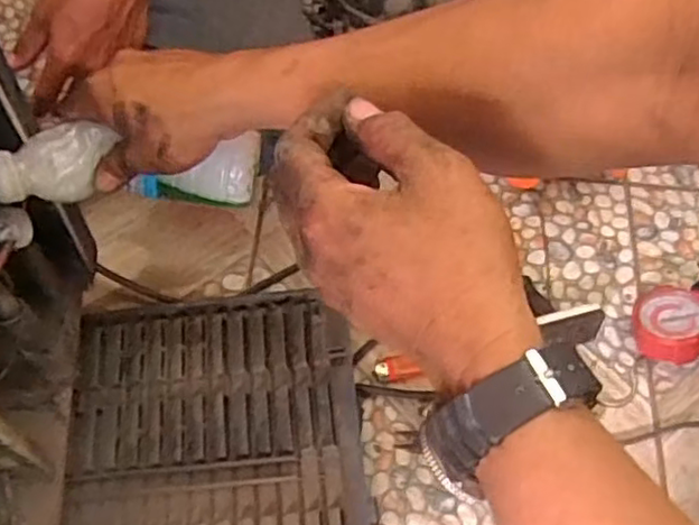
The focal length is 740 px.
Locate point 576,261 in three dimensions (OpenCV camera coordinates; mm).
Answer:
(237, 0, 767)

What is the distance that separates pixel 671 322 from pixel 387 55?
1.509 ft

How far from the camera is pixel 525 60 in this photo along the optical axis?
13.51 inches

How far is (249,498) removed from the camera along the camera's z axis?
1.991ft

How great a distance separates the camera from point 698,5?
1.021ft

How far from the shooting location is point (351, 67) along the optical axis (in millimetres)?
383

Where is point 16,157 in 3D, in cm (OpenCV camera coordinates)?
(-20.9, -6.6, 46.3)

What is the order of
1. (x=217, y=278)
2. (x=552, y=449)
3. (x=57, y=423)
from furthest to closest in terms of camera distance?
(x=217, y=278)
(x=57, y=423)
(x=552, y=449)

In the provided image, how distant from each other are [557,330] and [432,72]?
1.267ft

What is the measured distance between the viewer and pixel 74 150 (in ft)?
1.527

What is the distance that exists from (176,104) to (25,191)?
0.408ft

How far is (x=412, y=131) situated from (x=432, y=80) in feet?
0.230

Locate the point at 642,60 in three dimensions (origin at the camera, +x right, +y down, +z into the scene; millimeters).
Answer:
(129, -89, 327)

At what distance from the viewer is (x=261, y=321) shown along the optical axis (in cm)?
68.8

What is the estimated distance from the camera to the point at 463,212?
28.2 centimetres

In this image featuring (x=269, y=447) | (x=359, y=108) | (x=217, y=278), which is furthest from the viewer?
(x=217, y=278)

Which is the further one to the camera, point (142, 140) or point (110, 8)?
point (110, 8)

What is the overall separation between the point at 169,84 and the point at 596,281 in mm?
502

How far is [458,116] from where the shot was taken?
0.369m

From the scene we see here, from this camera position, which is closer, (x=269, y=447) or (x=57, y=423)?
(x=57, y=423)

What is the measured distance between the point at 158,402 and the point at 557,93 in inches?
17.89

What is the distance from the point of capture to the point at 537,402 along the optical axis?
0.255m

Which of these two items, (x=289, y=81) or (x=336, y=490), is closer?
(x=289, y=81)
